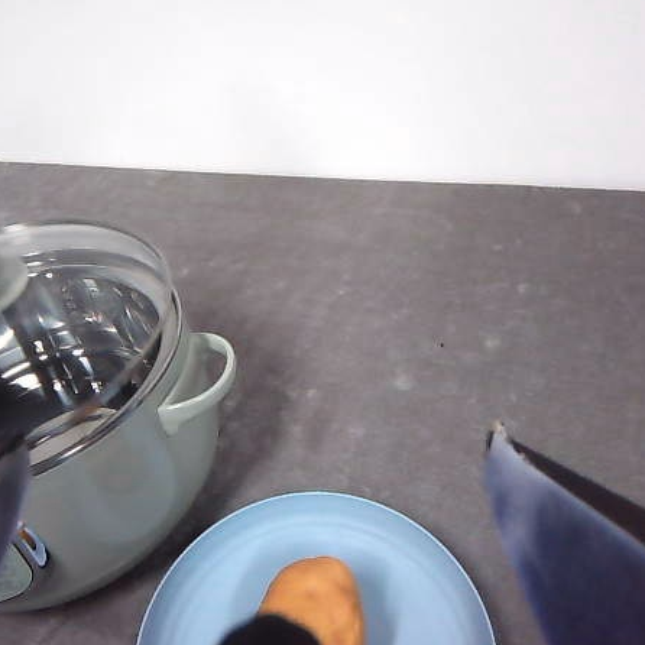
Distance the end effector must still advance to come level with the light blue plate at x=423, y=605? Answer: 0.187 m
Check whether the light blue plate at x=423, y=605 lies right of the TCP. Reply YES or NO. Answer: YES
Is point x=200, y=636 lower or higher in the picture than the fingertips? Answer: lower
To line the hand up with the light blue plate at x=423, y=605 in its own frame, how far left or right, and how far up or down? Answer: right by 0.098 m; down by 0.227 m
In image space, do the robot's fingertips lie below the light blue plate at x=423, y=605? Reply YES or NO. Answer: NO
